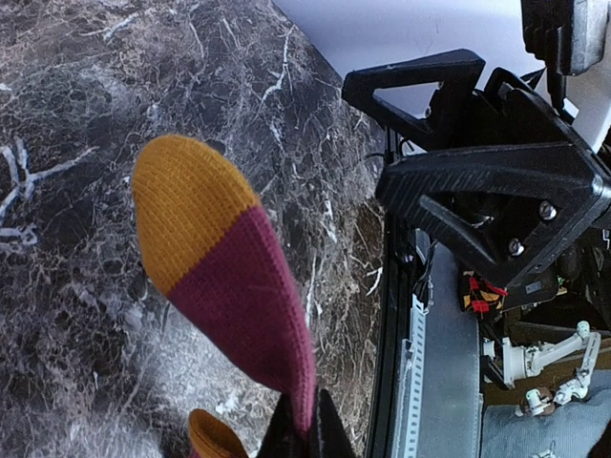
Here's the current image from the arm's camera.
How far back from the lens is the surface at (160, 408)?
I'd estimate 14.7 cm.

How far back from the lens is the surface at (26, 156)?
Roughly 12.6 cm.

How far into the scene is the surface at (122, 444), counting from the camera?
Maybe 12.4 cm.

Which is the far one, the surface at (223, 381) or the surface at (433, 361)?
The surface at (433, 361).

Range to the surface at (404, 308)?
Estimated at 39.8 cm.

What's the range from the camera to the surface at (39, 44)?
Depth: 13.5 cm.

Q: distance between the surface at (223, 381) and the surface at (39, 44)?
roughly 24.1 cm

